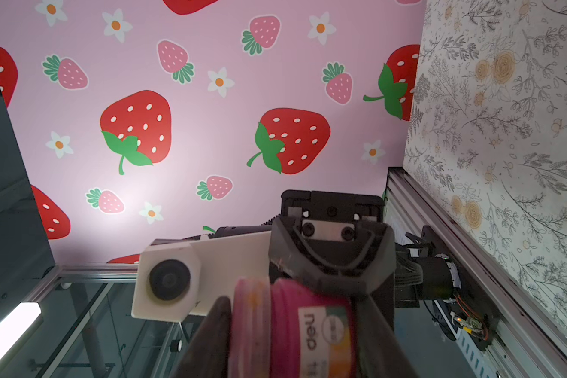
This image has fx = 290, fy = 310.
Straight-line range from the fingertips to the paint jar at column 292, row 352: 0.7 in.
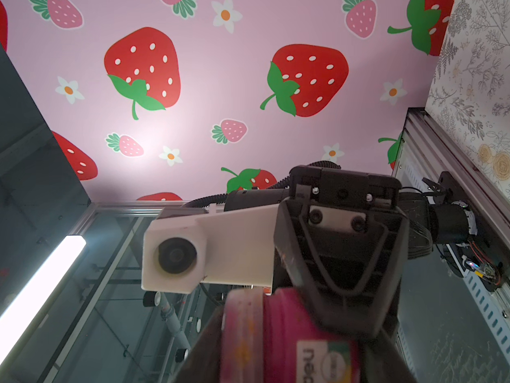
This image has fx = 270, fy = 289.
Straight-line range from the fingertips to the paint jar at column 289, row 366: 1.0 in.
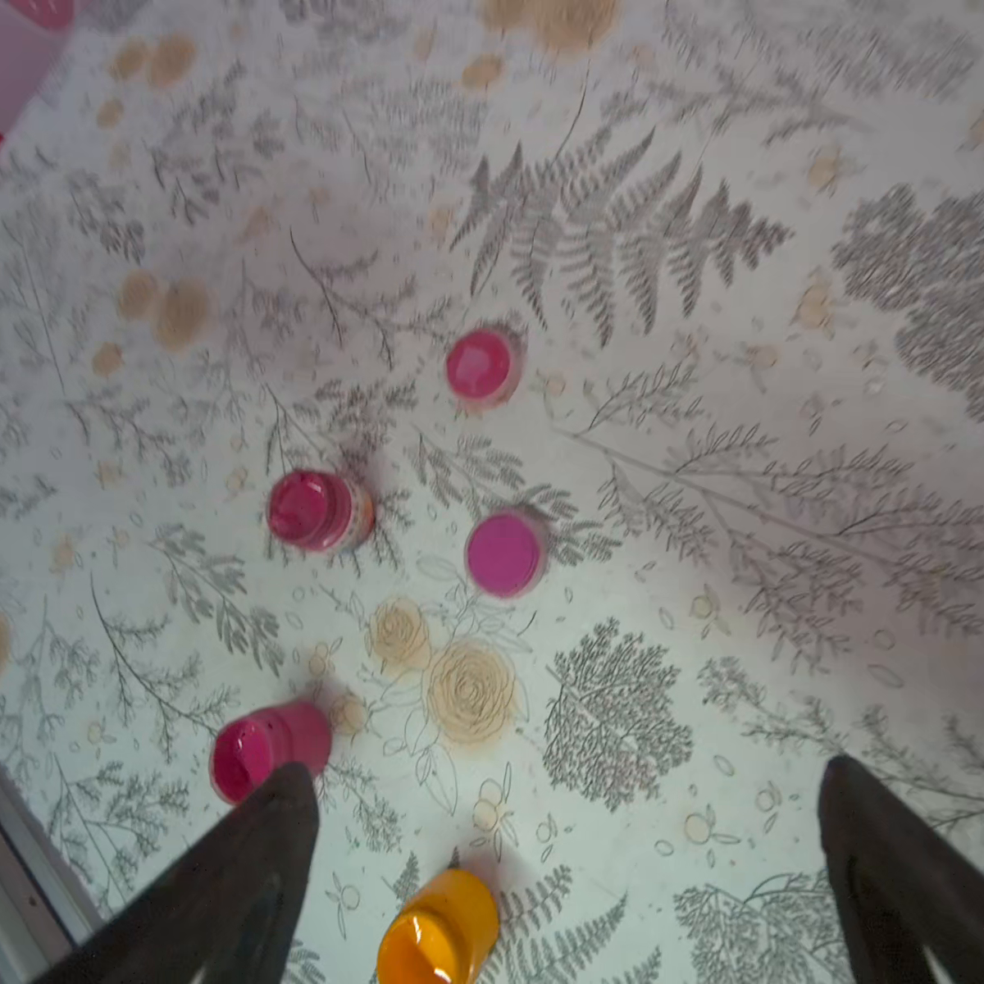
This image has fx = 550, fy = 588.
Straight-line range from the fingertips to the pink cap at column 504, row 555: 5.2 in.
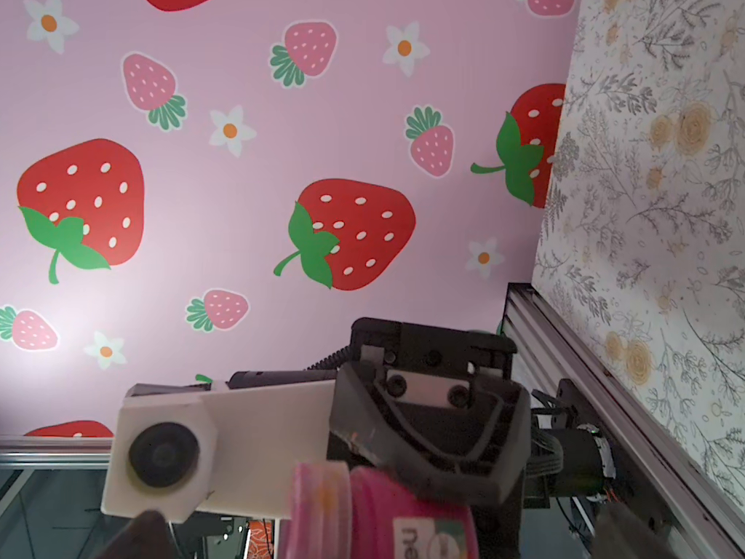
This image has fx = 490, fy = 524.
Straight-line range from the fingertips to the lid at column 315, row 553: 0.5 in.
